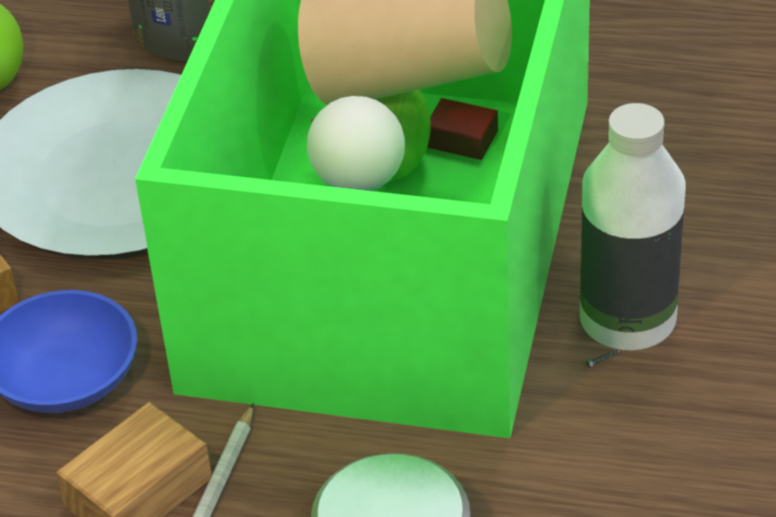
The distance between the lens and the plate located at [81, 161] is 4.5 feet.
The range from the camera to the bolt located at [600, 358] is 4.0 feet.
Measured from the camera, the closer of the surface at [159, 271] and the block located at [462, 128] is the surface at [159, 271].
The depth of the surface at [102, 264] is 4.3 feet.
